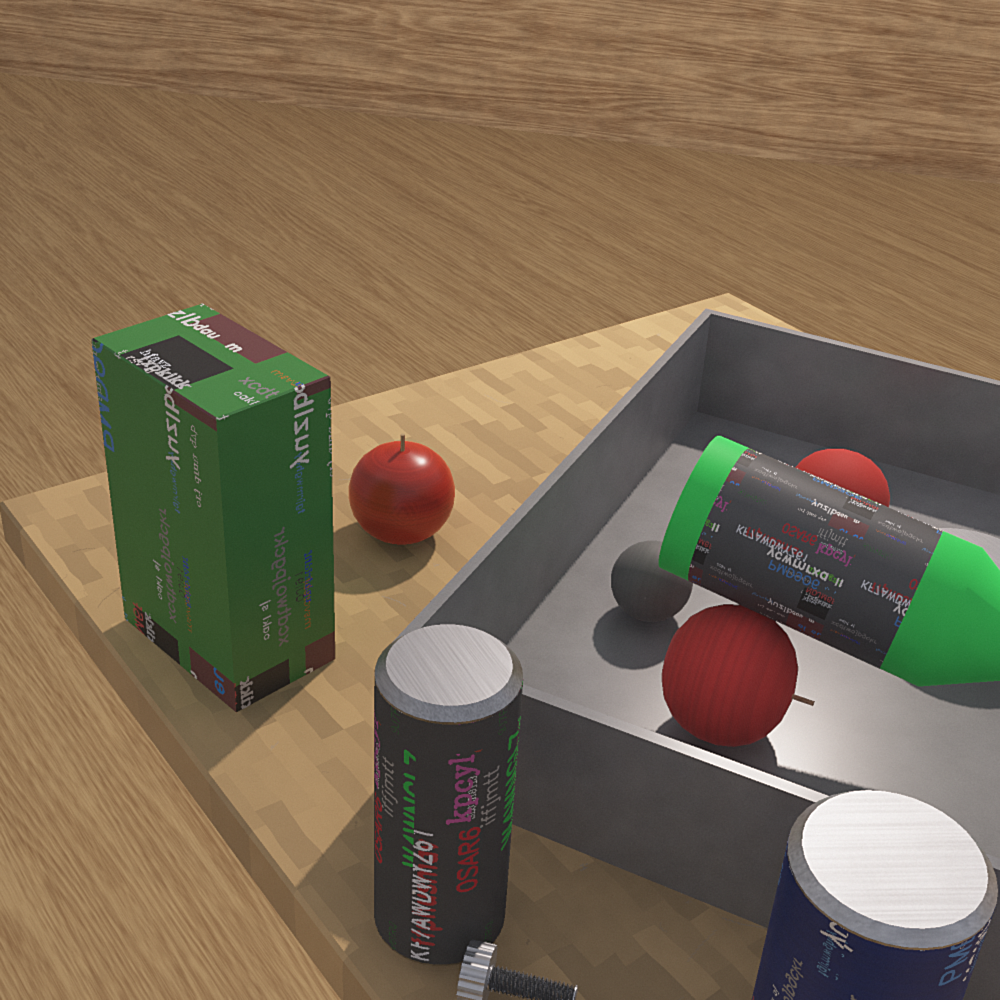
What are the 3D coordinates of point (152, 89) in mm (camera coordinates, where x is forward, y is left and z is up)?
(3861, 961, 1135)

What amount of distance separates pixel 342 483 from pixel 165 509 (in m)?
0.209

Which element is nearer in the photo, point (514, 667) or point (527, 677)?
point (514, 667)

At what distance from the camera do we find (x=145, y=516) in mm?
660

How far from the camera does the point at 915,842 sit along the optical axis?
451 mm

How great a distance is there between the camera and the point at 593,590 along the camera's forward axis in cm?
75.8

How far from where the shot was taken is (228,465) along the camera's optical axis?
0.594m

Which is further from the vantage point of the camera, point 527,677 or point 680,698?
point 527,677

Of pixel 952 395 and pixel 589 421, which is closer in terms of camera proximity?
pixel 952 395

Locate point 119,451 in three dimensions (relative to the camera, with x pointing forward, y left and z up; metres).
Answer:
(0.655, 0.178, 0.023)

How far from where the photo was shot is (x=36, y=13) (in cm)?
380.9

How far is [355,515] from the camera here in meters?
0.777

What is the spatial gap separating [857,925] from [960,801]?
23.5 cm

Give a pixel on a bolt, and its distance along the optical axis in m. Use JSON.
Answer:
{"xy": [503, 980], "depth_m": 0.527}

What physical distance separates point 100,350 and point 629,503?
335 millimetres

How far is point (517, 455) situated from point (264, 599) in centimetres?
27.4

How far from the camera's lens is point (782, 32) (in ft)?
11.362

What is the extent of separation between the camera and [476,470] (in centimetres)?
86.3

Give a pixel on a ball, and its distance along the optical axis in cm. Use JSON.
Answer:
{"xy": [647, 584], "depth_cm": 71.1}
